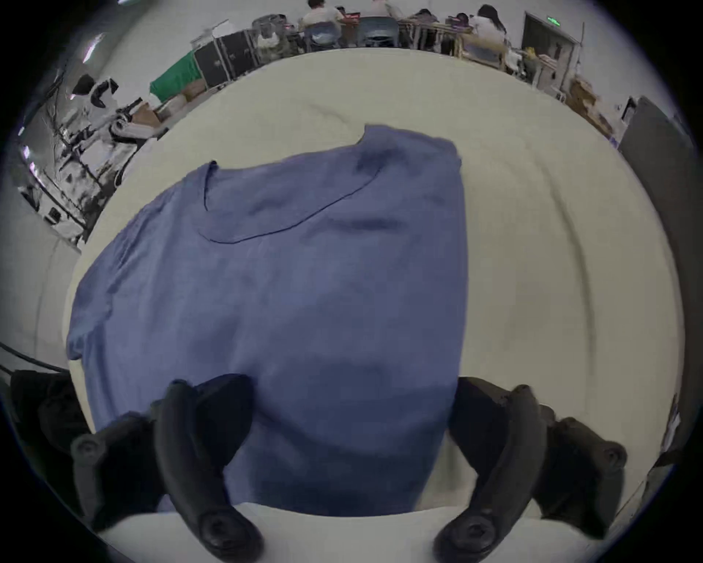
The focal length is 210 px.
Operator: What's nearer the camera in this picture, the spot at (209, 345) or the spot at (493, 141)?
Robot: spot at (209, 345)
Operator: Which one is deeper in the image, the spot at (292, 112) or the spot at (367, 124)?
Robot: spot at (292, 112)
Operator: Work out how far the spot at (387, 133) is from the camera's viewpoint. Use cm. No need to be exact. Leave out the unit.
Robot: 15
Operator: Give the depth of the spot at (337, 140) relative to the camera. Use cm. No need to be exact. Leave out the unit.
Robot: 17
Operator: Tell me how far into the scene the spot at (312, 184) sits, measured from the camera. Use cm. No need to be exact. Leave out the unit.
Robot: 14
